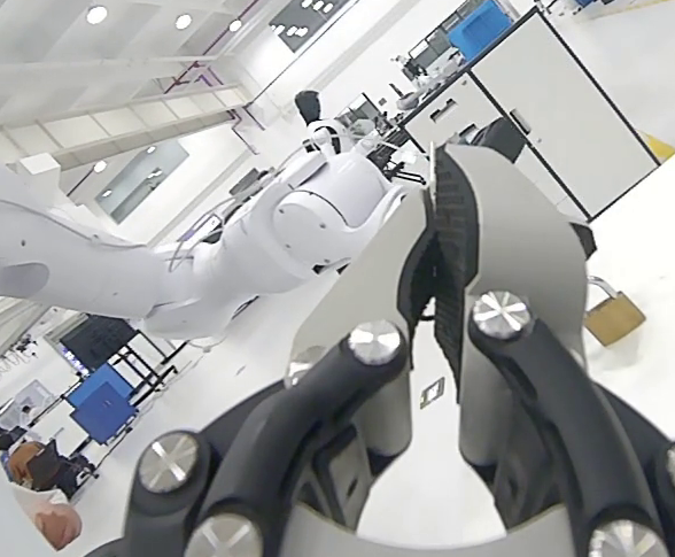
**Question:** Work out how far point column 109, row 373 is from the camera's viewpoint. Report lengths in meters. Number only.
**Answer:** 4.68

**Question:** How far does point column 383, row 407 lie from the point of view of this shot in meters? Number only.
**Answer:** 0.09

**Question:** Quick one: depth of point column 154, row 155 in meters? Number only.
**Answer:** 5.74

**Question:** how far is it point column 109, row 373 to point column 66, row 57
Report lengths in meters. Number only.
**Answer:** 2.86

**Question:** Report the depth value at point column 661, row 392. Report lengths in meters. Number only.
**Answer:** 0.37

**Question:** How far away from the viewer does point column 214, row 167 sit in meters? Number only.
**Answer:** 5.59

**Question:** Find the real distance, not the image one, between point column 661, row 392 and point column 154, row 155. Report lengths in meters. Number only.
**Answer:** 5.92

